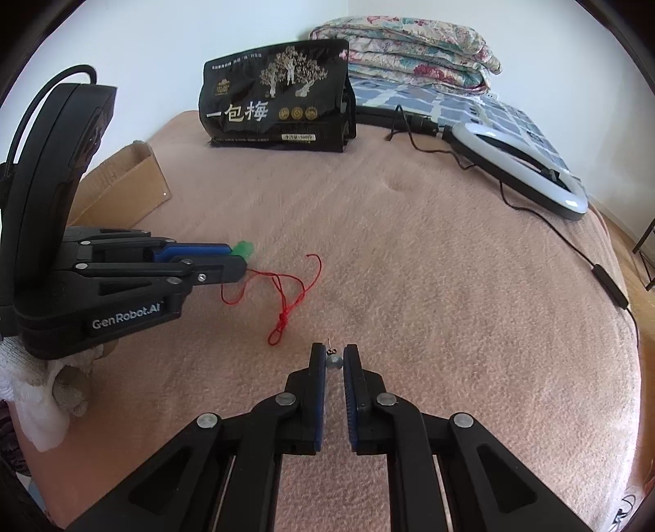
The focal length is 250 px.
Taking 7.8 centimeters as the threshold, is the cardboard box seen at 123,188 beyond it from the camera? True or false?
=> True
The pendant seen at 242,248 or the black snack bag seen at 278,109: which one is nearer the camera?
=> The pendant
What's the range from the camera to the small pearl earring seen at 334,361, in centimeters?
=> 13.0 centimeters
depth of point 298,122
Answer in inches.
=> 10.5 inches
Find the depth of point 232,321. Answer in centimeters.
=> 15.6 centimeters
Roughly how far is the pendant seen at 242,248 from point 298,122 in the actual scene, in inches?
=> 7.9 inches
